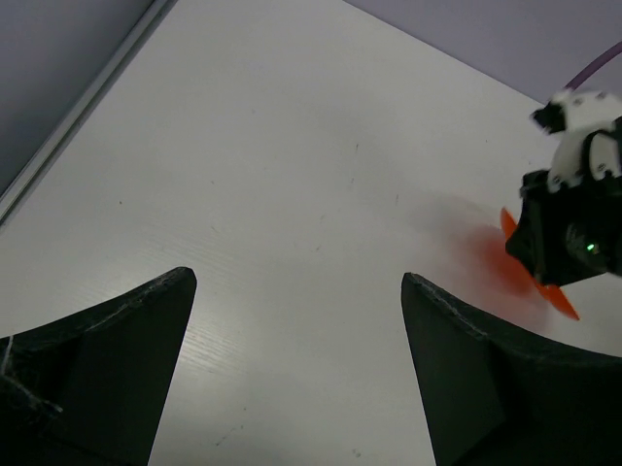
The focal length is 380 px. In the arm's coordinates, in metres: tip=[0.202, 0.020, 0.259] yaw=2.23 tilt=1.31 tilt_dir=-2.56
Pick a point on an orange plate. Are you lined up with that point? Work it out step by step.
Orange plate: at (562, 303)
Where the gripper would land if it went straight down: (228, 352)
Offset right in the picture ≈ 0.353 m
Offset up in the picture ≈ 0.060 m
Picture right, in the arm's axes = (cos(yaw), sin(yaw)) = (cos(2.23), sin(2.23)) = (-0.612, 0.790)
Picture up, in the arm's axes = (-sin(yaw), cos(yaw)) = (-0.790, -0.612)
Move = offset right × picture right + offset up × picture up = 0.353 × (-0.612, 0.790) + 0.060 × (-0.790, -0.612) = (-0.263, 0.242) m
New position = tip + move = (0.202, 0.020) + (-0.263, 0.242) = (-0.061, 0.262) m
Distance to move = √((-0.263)² + 0.242²) = 0.357 m
Lined up (within 0.02 m)? 0.357 ≥ 0.02, so no
